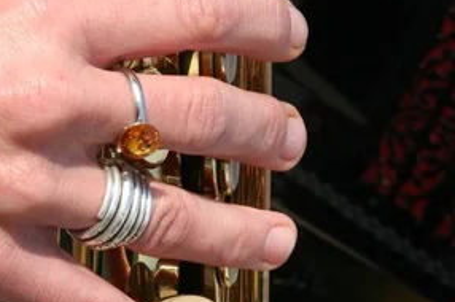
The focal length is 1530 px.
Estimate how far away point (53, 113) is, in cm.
36.5
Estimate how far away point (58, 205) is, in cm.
37.0
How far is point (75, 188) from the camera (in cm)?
37.1
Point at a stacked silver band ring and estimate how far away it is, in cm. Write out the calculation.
Pixel: (120, 209)
Opposite edges: (102, 248), (136, 170)
Span in pixels = sqrt((136 - 102)**2 + (248 - 170)**2) = 85 px
Physical span ~ 2.1 cm
Depth = focal length * physical span / span in pixels = 1530 * 2.1 / 85 = 37.8 cm
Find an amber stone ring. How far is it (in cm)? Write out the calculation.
Pixel: (140, 127)
Opposite edges: (129, 69), (140, 159)
Span in pixels = sqrt((140 - 129)**2 + (159 - 69)**2) = 91 px
Physical span ~ 2.2 cm
Depth = focal length * physical span / span in pixels = 1530 * 2.2 / 91 = 37.0 cm
